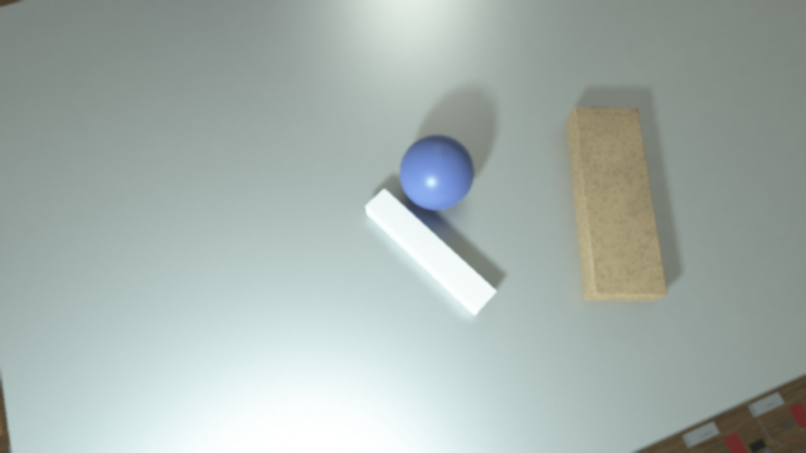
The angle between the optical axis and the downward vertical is 19°.
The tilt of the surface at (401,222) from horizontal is 0°.
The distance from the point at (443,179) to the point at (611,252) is 15.8 cm.
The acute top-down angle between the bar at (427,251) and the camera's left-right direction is 44°.
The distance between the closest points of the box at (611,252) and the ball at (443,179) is 9.9 cm.
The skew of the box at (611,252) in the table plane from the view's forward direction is 1°.
